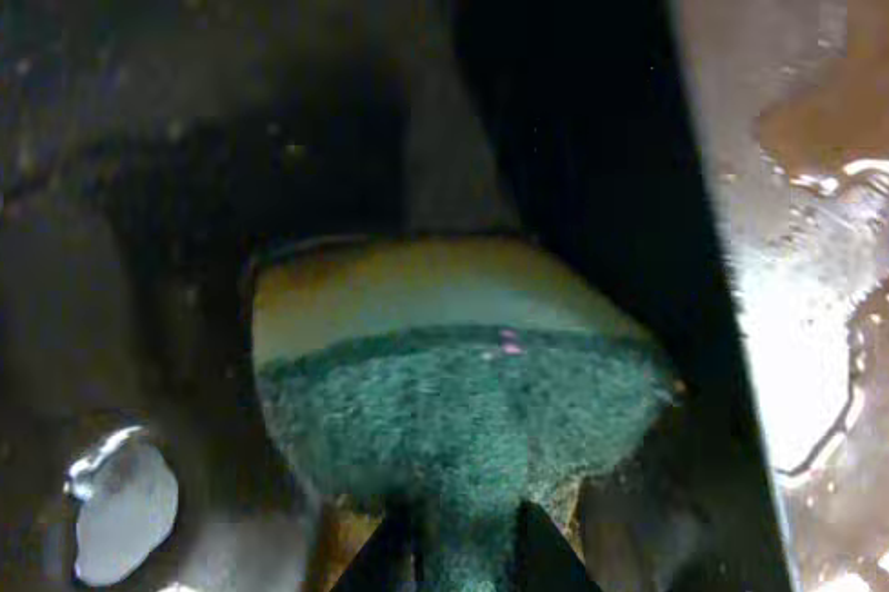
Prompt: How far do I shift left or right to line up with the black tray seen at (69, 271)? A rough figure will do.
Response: Left by 2 inches.

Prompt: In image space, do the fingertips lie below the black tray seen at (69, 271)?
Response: Yes.

